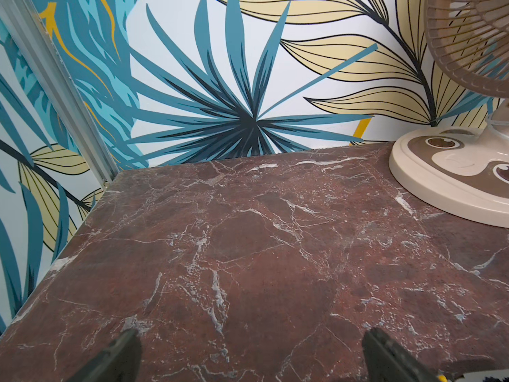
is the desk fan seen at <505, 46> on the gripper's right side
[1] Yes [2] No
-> 1
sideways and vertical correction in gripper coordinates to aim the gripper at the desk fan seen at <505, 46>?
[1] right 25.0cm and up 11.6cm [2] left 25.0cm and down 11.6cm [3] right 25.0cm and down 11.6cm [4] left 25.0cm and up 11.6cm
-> 1
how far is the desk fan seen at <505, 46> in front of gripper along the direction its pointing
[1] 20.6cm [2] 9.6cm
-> 1
